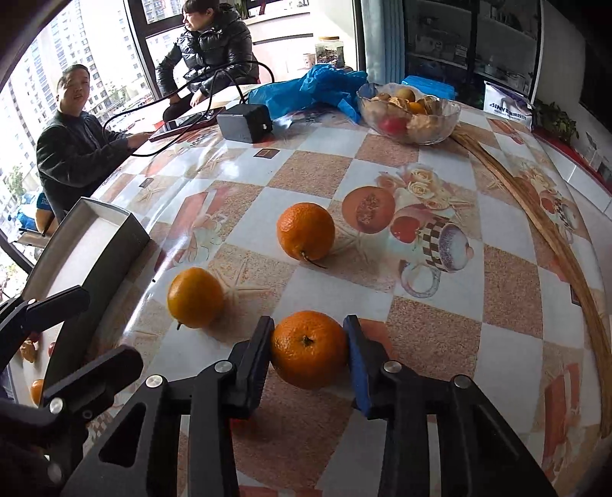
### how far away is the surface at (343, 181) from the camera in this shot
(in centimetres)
19.6 cm

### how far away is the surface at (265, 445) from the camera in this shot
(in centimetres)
9.5 cm

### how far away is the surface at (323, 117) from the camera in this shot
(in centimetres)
28.1 cm

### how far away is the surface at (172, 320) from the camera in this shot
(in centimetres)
14.0 cm

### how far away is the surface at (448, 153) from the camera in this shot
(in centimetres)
21.2 cm

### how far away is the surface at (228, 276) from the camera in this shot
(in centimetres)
15.5 cm

